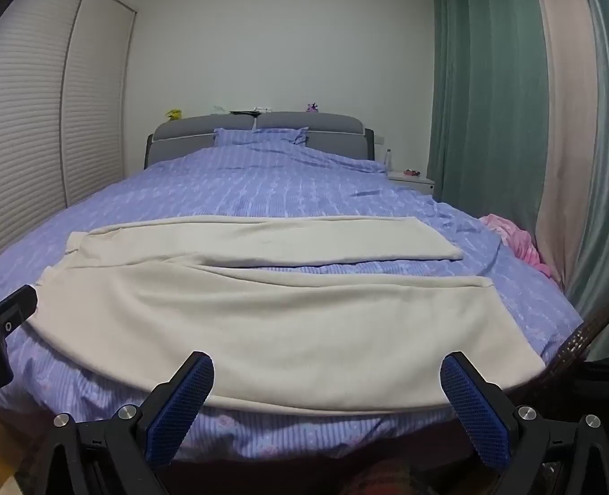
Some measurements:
point (220, 155) depth estimate = 1653 millimetres
range to point (532, 333) = 333 millimetres
depth difference (point (458, 125) farther than point (239, 319)) = 1368 millimetres
farthest of point (546, 327) and point (336, 145) = point (336, 145)
point (282, 300) distance from lens = 407 millimetres
